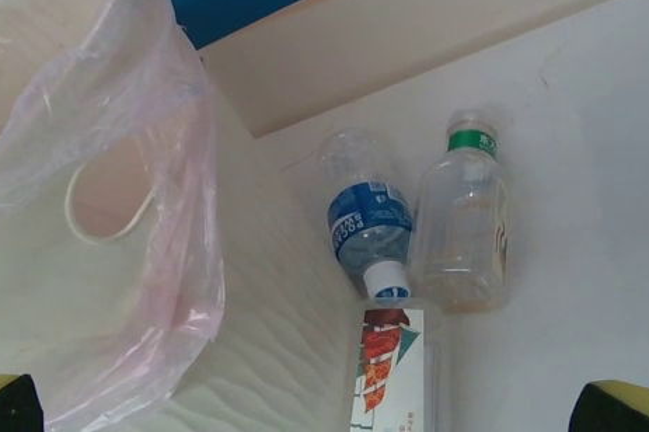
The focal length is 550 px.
Prompt: Along the gripper's pointing direction, how far is the fingertip plane from the cream bin @ <260, 349>?
Options: 7.5 cm | 15.9 cm | 3.5 cm
Response: 15.9 cm

Prompt: How far should you strafe to line up with the cream bin @ <260, 349>?
Options: left by 2.3 cm | right by 2.3 cm
Response: left by 2.3 cm

